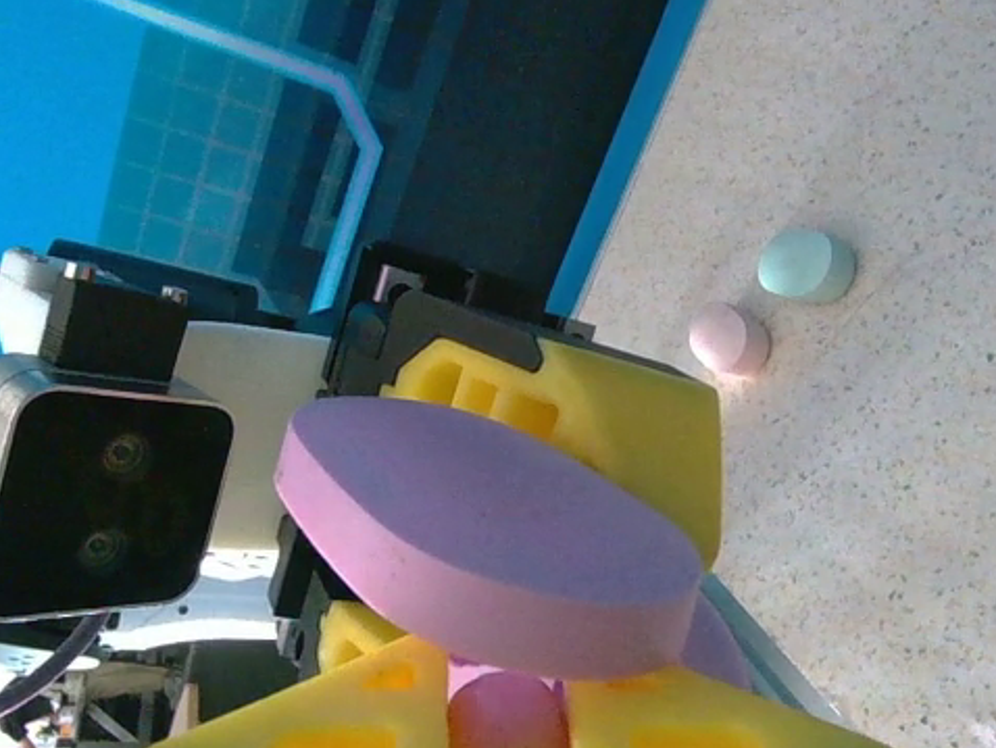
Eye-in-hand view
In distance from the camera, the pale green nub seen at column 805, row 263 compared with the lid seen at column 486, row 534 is farther.
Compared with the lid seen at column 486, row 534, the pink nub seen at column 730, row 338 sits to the right in the photo.
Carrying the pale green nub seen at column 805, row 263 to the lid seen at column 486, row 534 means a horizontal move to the left in the frame.
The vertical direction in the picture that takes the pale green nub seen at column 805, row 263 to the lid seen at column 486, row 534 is down.
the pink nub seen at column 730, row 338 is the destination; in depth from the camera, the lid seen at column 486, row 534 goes farther
